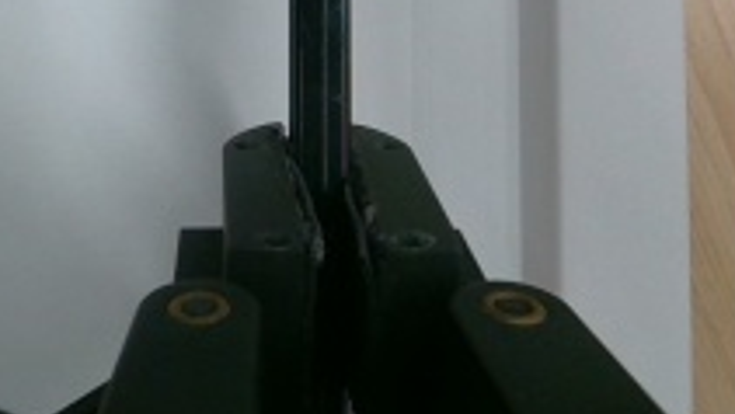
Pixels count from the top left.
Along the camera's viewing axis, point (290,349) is 7.7 cm out.
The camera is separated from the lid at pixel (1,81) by 10.7 cm.
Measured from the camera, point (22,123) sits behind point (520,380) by 4.4 cm.
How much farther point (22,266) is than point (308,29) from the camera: 2.6 cm.
